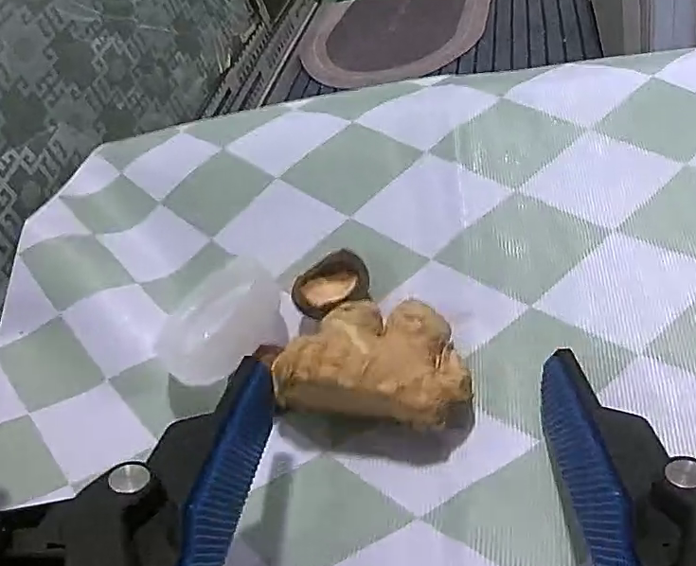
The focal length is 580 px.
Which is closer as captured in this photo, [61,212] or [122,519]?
[122,519]

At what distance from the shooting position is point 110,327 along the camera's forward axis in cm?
17.7

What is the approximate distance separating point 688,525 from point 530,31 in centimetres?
107.2

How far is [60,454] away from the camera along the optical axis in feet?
0.503

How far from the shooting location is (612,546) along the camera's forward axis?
71 millimetres

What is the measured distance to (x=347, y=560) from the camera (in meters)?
0.109

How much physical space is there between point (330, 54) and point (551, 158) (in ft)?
3.440

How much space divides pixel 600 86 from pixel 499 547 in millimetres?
138

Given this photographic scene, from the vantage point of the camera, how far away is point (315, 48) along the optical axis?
3.724 ft

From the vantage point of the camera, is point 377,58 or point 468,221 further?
point 377,58

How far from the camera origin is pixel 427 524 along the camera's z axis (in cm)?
10.9

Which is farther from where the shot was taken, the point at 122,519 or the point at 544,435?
the point at 544,435

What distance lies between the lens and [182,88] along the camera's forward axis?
32.49 inches

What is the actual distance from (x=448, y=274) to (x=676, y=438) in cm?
7.3

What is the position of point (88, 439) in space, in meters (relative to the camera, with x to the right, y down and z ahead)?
(-0.077, 0.048, 0.156)

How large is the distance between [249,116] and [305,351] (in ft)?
0.378

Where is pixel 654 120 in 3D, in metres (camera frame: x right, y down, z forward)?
(0.091, -0.047, 0.150)

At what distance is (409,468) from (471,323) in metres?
0.041

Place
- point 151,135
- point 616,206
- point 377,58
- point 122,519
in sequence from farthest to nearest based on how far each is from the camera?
1. point 377,58
2. point 151,135
3. point 616,206
4. point 122,519

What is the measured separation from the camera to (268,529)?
0.120 m

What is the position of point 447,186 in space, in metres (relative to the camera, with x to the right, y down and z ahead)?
(0.029, -0.028, 0.165)

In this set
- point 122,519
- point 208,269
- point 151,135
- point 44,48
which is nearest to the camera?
point 122,519

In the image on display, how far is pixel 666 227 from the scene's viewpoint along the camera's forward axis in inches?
5.23
